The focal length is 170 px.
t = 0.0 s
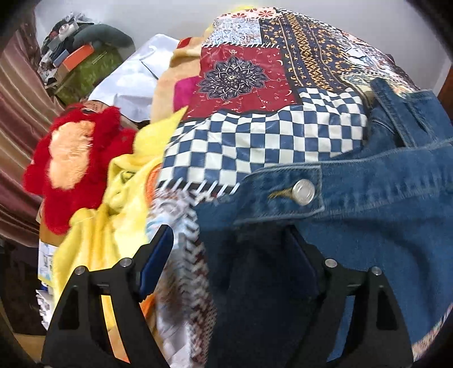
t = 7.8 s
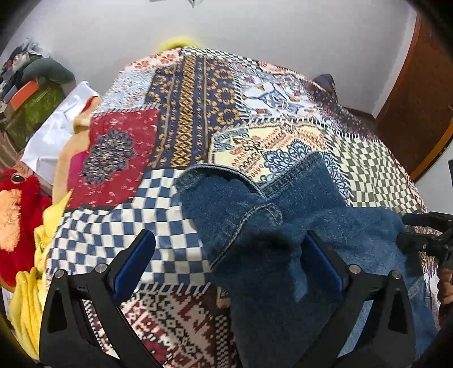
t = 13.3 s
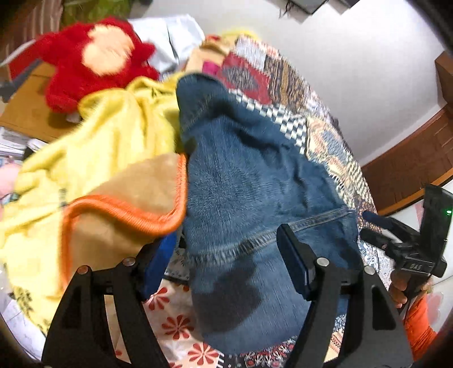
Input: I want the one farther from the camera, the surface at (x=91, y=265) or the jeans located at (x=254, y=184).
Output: the jeans located at (x=254, y=184)
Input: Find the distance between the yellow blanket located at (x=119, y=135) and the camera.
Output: 15.1 cm
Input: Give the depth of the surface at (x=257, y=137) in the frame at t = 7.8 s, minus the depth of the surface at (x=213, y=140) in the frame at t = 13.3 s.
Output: 5.9 cm
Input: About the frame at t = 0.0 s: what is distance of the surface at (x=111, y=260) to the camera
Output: 13.6 cm
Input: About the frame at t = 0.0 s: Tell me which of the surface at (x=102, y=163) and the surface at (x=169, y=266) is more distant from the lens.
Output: the surface at (x=102, y=163)
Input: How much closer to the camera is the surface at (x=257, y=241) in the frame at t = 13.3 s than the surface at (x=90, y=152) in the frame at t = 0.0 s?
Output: 9.8 cm
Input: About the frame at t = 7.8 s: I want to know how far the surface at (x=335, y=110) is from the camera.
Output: 35.7 cm
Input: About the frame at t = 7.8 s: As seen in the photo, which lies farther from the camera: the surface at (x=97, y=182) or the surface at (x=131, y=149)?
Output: the surface at (x=131, y=149)
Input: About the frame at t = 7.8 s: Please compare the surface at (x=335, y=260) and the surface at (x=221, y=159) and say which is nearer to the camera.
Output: the surface at (x=335, y=260)
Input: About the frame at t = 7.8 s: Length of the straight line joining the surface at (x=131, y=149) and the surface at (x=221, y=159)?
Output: 16.3 cm
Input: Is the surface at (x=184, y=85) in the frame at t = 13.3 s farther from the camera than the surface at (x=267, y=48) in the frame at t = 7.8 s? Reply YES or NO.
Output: NO
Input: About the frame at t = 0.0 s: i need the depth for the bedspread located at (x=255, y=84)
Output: 22.7 cm
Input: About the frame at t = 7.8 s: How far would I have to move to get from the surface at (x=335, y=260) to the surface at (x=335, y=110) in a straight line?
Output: 43.0 cm
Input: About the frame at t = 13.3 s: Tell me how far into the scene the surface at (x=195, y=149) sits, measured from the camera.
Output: 16.3 cm
